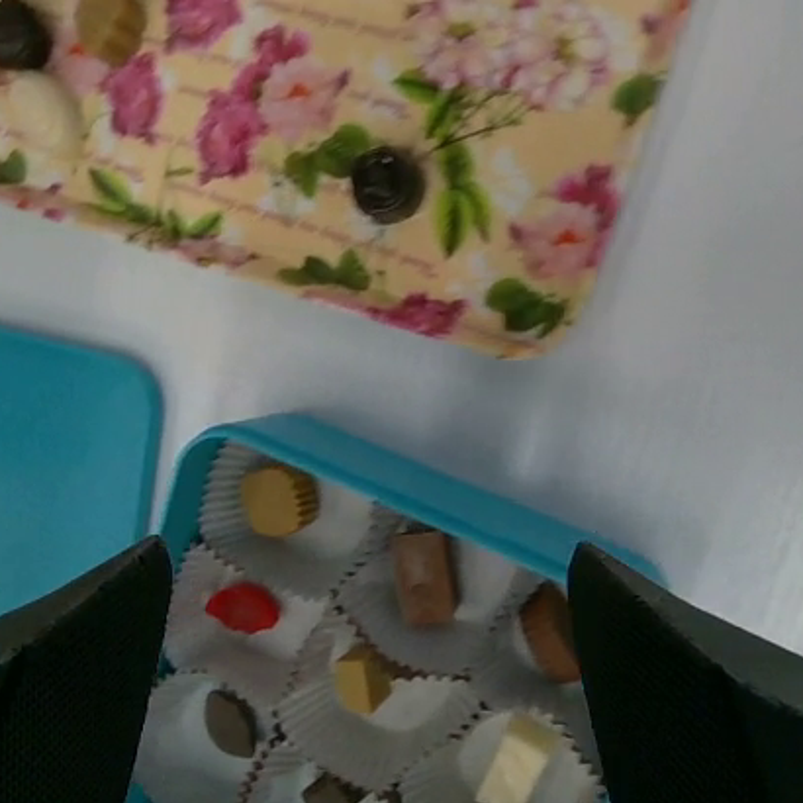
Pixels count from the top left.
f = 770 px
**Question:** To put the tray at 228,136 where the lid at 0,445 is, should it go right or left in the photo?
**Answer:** left

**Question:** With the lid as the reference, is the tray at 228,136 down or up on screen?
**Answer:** up

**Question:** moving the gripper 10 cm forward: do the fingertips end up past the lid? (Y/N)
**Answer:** N

